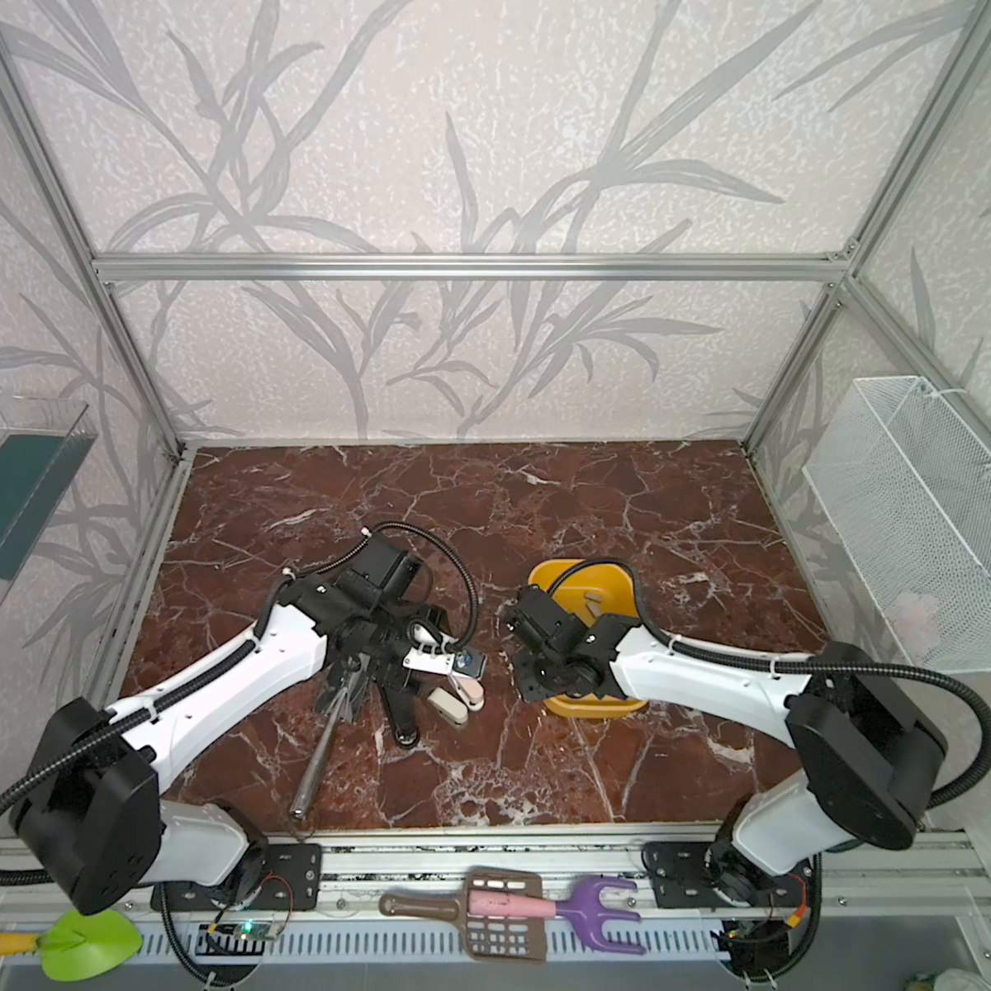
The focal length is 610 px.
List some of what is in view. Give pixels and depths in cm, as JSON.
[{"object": "purple plastic fork tool", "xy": [590, 912], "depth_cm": 71.4}, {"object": "small circuit board", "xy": [229, 936], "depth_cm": 74.1}, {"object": "pink handle tool", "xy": [478, 902], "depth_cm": 70.7}]
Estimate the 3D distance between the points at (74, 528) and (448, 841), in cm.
72.5
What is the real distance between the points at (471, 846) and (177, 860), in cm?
38.8
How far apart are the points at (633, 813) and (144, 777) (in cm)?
65.1
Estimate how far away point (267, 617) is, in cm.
55.2
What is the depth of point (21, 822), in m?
0.441
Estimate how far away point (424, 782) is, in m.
0.831
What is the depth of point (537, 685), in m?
0.796
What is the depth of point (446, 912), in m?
0.701
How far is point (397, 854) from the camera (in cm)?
78.6
